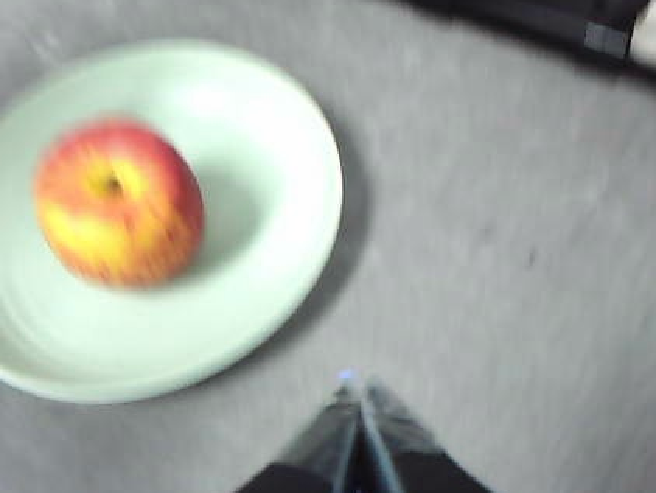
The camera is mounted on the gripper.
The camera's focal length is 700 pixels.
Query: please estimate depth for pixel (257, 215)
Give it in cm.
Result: Somewhere near 35.6 cm.
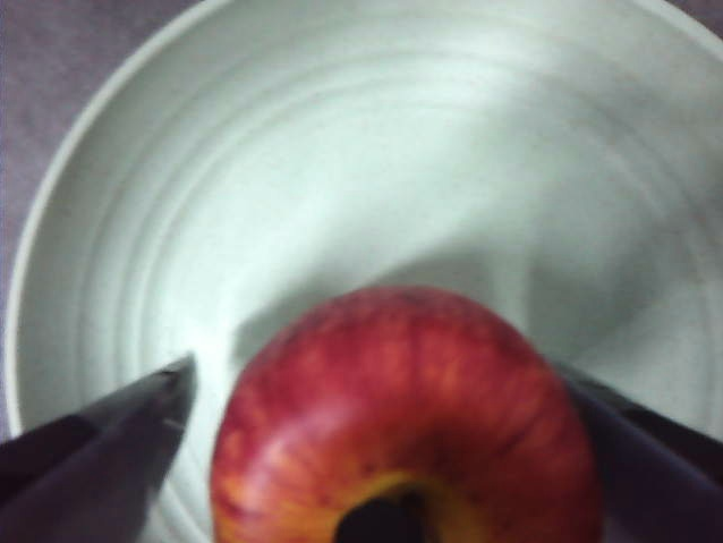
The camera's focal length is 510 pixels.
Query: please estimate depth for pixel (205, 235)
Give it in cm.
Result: Somewhere near 13.6 cm.
